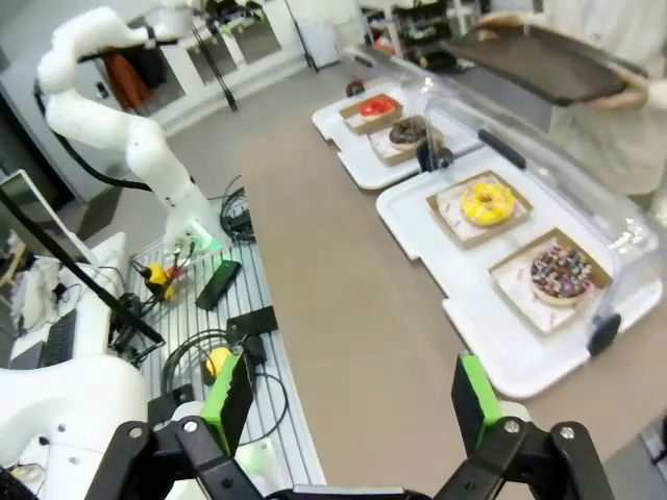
Report the point-to-point distance between the spot at <321, 363> and the spot at <380, 194>. [centimeters] Return JSON.
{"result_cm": 36.7}

Distance, the spot at <474, 83> to the spot at <122, 219>, in centimeters? Return JSON.
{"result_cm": 327.1}

Work out how far the spot at <122, 219> is from the camera's viewpoint. [centimeters] Return JSON.
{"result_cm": 307.8}

Is the gap between the camera and the spot at <77, 381> smaller than 10 cm? Return JSON.
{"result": false}

Find the depth of the spot at <380, 194>. [centimeters] Return JSON.
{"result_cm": 74.7}

How far into the scene is the spot at <321, 363>, counting from the camera, in centimeters? Return JSON.
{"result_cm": 54.4}

Which sits further from the lens, the spot at <474, 83> or the spot at <523, 178>? Return JSON.
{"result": "spot at <474, 83>"}

What is the distance between the camera and the spot at <337, 202>, in centimeters? Return JSON.
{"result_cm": 78.1}

